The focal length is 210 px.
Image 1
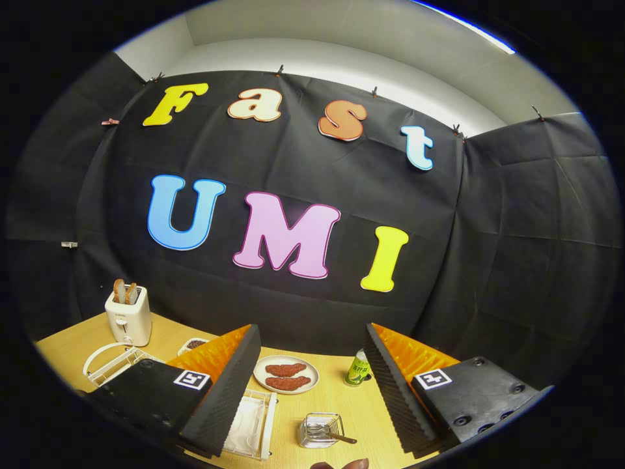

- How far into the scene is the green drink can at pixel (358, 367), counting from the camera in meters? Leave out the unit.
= 0.470
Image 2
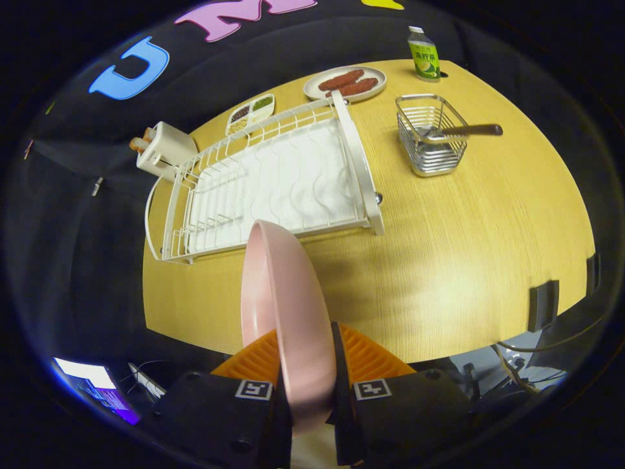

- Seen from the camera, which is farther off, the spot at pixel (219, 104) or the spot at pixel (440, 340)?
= spot at pixel (219, 104)
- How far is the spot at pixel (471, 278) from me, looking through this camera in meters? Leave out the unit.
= 0.209
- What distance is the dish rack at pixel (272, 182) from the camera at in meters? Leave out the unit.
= 0.367
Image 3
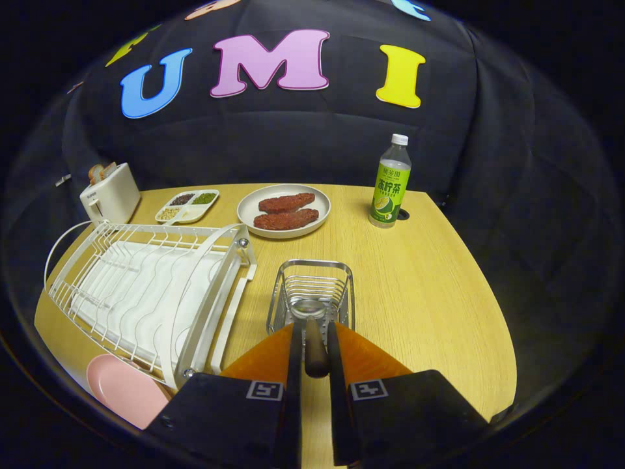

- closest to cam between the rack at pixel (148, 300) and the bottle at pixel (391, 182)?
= rack
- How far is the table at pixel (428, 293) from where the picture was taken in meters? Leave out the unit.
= 0.278
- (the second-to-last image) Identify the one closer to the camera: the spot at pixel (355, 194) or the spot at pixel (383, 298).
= spot at pixel (383, 298)
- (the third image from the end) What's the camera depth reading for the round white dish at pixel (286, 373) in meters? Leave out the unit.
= 0.492
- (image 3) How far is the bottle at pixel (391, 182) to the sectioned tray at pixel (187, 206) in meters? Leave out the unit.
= 0.471
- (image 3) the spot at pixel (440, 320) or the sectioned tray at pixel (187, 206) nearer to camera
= spot at pixel (440, 320)
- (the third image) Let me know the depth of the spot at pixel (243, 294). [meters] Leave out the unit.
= 0.279
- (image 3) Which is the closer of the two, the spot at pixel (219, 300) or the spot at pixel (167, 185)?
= spot at pixel (219, 300)
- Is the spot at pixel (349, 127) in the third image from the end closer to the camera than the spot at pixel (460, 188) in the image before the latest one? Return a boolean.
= false
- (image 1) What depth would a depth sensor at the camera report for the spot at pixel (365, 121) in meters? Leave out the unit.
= 0.808
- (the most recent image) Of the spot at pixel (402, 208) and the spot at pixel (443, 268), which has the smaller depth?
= spot at pixel (443, 268)
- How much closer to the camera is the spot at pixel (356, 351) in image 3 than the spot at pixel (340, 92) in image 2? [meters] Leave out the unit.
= 0.269
